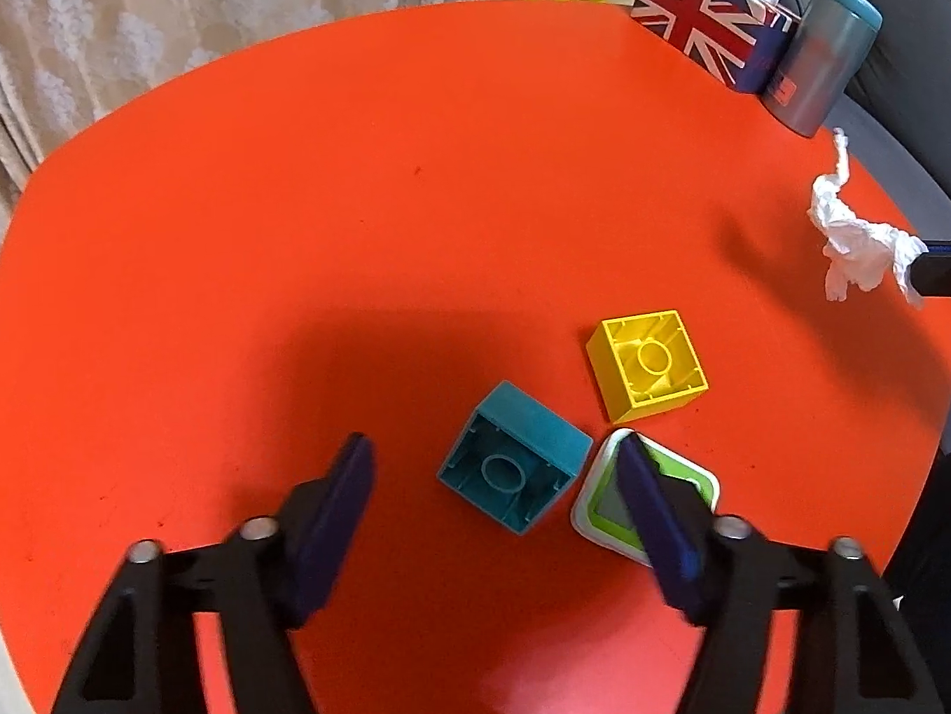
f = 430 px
Carrying the grey tumbler to the yellow block at pixel x=648, y=370 means a horizontal move to the left in the frame.
Which way the teal toy block at pixel x=516, y=455 moves to reach the grey tumbler, left or right in the image: right.
Horizontal centring requires the Union Jack tissue box at pixel x=730, y=32 to move toward the left.
the Union Jack tissue box at pixel x=730, y=32 is the destination; in depth from the camera, the yellow block at pixel x=648, y=370 goes farther
